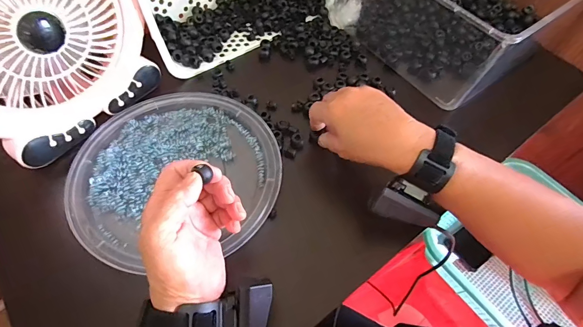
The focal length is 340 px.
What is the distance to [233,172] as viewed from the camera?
1.356 ft

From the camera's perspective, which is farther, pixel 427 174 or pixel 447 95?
pixel 447 95

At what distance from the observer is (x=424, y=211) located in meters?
0.350

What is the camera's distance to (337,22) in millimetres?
575

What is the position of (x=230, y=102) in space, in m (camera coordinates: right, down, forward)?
(-0.082, -0.082, 0.460)

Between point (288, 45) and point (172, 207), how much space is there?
0.367 meters

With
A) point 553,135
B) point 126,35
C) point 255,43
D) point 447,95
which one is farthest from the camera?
point 553,135

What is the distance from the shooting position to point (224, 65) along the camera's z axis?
20.20 inches

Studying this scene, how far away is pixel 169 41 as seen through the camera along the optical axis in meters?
0.509

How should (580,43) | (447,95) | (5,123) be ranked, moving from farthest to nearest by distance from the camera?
(580,43) → (447,95) → (5,123)

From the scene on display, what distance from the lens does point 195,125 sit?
44.1cm

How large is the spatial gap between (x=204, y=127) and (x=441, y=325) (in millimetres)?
534

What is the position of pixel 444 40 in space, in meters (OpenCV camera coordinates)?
(0.234, -0.188, 0.524)

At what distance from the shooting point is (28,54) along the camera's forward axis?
343 mm

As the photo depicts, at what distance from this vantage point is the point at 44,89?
0.376m

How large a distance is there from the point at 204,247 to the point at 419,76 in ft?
1.309

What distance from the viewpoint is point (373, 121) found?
0.347m

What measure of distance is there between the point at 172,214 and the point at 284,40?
1.251ft

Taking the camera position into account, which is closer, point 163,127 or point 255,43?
point 163,127

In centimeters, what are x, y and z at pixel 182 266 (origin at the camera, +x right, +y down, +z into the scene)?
(-8.0, 7.6, 25.2)

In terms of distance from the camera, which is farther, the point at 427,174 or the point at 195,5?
the point at 195,5

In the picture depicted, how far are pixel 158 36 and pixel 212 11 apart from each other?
0.162 m

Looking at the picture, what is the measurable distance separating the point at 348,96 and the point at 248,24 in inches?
11.69
